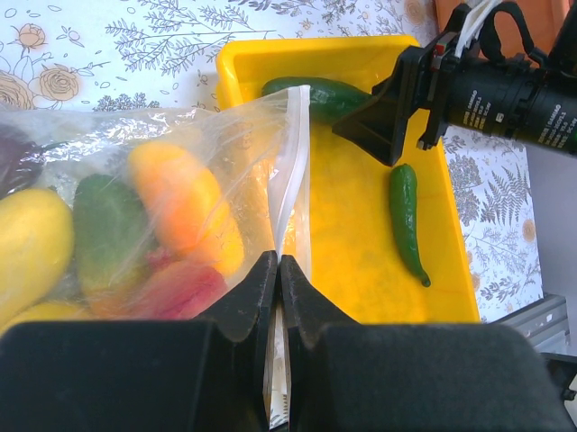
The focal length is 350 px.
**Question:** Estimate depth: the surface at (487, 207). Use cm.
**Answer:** 54.9 centimeters

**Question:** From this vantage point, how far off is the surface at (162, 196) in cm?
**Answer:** 26.3 centimeters

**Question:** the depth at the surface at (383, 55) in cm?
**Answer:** 39.6 centimeters

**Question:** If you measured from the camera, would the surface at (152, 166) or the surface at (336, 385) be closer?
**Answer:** the surface at (336, 385)

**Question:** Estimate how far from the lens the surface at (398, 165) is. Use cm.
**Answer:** 43.0 centimeters

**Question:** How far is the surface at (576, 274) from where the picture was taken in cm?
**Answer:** 61.8 centimeters

